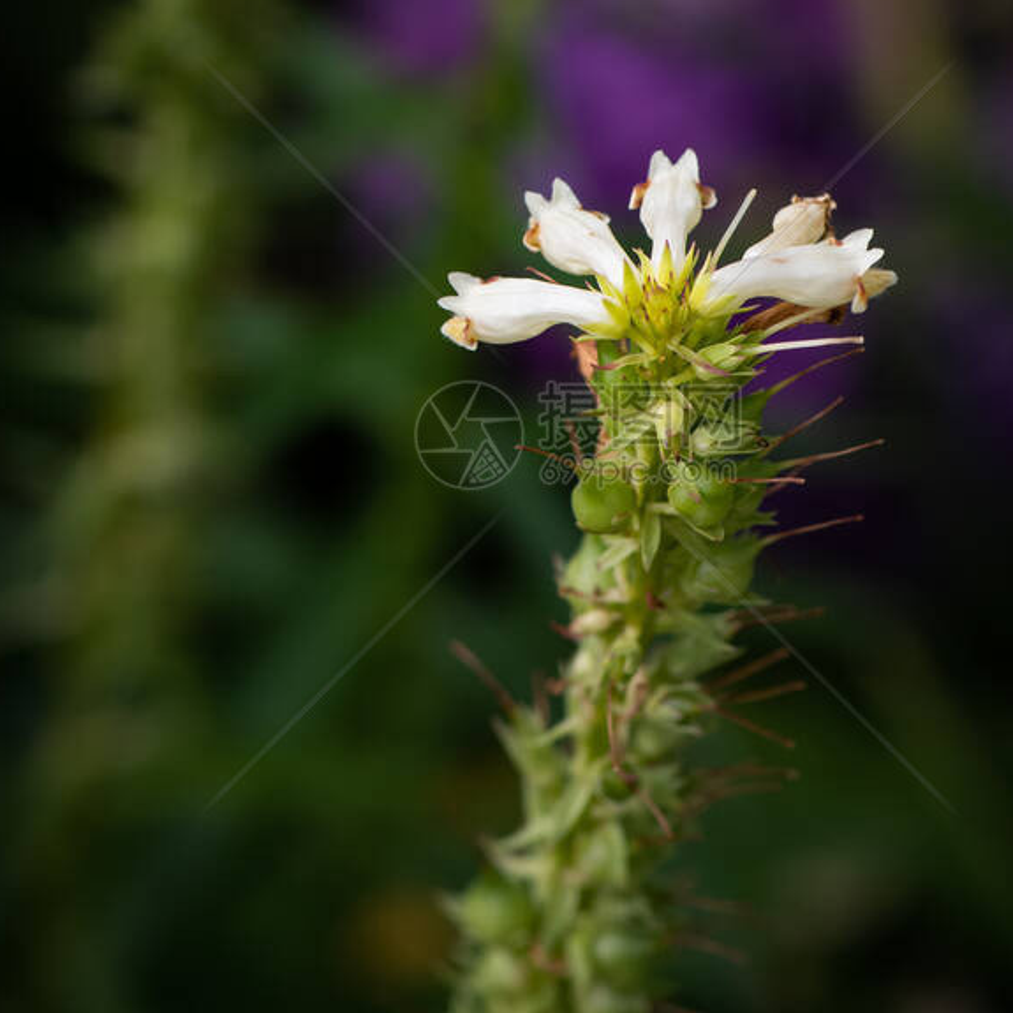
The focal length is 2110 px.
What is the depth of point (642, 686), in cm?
16.0
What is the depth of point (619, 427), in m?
0.150
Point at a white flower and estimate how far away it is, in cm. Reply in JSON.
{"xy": [670, 289], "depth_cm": 15.4}
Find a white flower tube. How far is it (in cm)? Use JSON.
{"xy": [520, 310], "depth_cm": 15.3}
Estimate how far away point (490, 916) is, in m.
0.173
